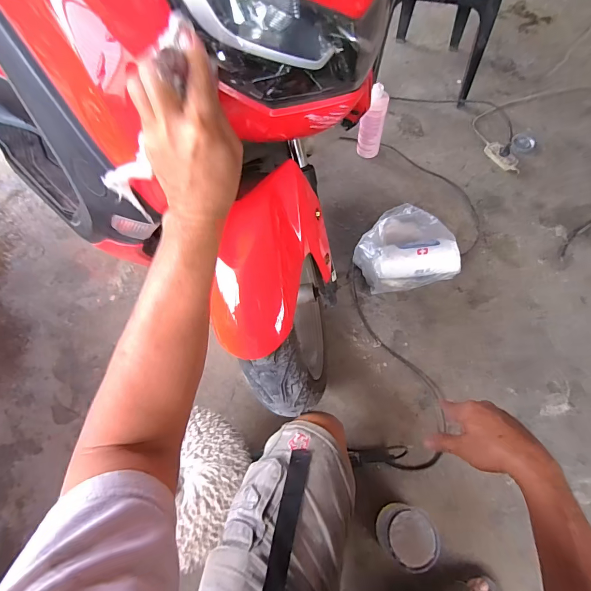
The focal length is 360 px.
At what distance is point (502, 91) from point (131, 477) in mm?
1729

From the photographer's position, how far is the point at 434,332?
0.94m

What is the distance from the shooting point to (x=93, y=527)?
0.799 feet

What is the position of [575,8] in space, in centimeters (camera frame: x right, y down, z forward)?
(133.3, -136.5, 155.5)

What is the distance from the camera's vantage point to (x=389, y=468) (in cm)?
82.1

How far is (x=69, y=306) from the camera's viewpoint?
3.485 feet

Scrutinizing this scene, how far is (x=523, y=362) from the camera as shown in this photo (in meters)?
0.89

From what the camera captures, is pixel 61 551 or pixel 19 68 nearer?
pixel 61 551

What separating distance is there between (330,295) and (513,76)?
1396 mm

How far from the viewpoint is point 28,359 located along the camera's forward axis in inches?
39.07

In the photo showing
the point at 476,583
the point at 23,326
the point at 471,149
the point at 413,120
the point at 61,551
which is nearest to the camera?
the point at 61,551

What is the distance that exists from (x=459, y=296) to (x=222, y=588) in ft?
2.75

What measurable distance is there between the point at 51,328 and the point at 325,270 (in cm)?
83.5

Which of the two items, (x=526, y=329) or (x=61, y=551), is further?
(x=526, y=329)

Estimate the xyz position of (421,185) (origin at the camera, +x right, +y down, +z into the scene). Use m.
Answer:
(0.426, -0.370, 1.159)

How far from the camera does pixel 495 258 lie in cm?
103.3

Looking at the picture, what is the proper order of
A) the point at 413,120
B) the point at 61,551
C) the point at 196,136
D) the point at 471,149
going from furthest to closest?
the point at 413,120 → the point at 471,149 → the point at 196,136 → the point at 61,551

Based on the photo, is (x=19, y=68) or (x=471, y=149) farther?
(x=471, y=149)

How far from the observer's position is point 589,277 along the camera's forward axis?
3.280 ft

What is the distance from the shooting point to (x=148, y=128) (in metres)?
0.32

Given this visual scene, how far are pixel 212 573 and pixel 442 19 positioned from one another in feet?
6.96

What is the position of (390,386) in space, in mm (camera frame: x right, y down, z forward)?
(241, 228, 896)

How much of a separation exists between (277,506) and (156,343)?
37.2 centimetres
